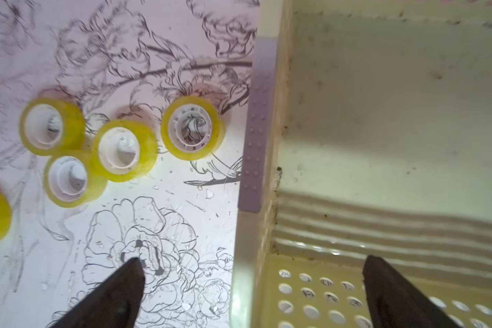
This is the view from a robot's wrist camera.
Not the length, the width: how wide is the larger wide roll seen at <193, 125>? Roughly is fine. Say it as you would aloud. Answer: Forty-nine millimetres
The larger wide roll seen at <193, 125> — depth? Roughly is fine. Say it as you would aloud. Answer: Two hundred four millimetres
